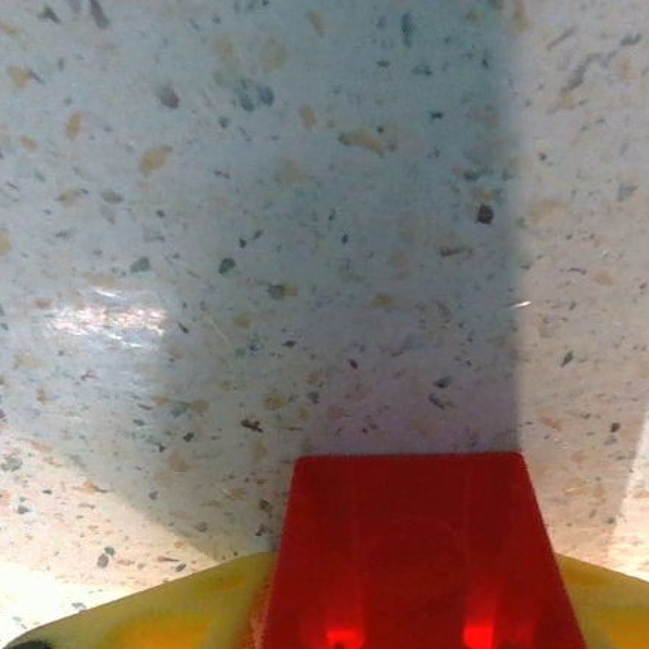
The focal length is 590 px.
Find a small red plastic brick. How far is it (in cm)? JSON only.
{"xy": [416, 564], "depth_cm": 6.9}
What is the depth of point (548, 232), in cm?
6.6
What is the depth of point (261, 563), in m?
0.083
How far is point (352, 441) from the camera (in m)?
0.080
